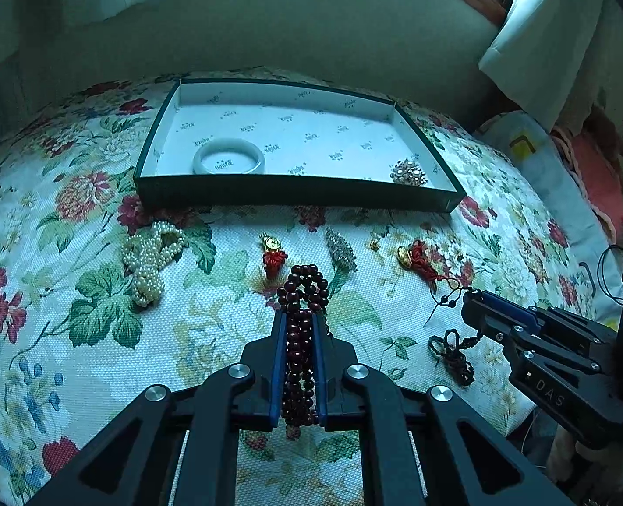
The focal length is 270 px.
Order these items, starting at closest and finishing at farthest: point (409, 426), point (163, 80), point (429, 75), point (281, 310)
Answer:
point (409, 426) < point (281, 310) < point (163, 80) < point (429, 75)

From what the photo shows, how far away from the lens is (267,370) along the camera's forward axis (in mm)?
80

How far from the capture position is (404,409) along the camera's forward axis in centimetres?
6.6

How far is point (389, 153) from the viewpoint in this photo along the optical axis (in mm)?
332

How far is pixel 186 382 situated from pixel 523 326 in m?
0.208

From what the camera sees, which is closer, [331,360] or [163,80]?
[331,360]

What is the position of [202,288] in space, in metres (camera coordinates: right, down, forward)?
(-0.075, 0.025, 0.173)

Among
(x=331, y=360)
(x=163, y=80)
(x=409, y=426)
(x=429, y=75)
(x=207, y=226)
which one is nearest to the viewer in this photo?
(x=409, y=426)

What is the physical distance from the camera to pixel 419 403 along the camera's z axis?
0.225 ft

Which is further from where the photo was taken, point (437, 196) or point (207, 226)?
point (437, 196)

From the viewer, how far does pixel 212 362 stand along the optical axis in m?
0.148

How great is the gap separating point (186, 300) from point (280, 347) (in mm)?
103

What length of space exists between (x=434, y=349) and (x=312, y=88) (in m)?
0.356

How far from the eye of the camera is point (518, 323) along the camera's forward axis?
129mm

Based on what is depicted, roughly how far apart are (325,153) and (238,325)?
0.698ft

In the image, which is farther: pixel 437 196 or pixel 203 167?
pixel 437 196

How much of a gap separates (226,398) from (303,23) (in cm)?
63.3

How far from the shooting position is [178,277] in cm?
17.2

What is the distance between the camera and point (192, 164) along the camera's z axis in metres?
0.233

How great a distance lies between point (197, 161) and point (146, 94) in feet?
0.901

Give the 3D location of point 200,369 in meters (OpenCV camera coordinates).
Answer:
(-0.067, 0.071, 0.143)

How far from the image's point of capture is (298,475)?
0.120 meters

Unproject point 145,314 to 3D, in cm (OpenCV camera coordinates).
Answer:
(-11.0, 4.1, 15.1)
